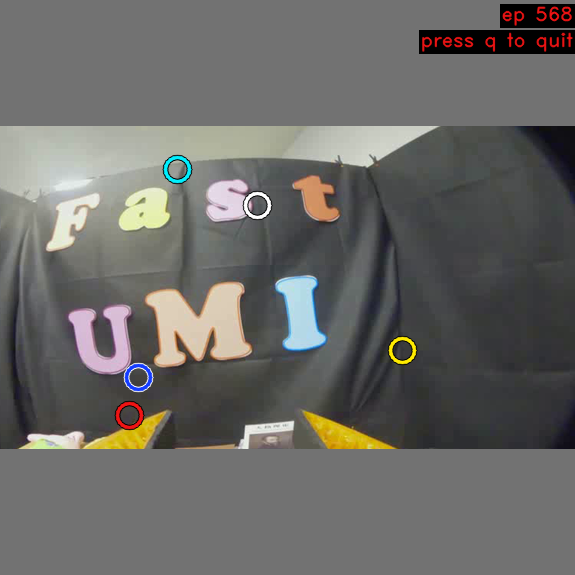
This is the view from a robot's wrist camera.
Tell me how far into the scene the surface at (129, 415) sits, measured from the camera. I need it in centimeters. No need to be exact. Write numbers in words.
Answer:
Seventy-four centimetres
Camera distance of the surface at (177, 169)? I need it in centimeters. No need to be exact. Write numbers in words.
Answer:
One hundred eleven centimetres
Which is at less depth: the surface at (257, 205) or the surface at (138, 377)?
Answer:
The surface at (138, 377)
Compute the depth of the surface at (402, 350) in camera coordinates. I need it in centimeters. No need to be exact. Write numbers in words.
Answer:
One hundred seven centimetres
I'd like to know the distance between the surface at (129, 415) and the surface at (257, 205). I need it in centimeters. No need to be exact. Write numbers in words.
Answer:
One hundred twenty-one centimetres
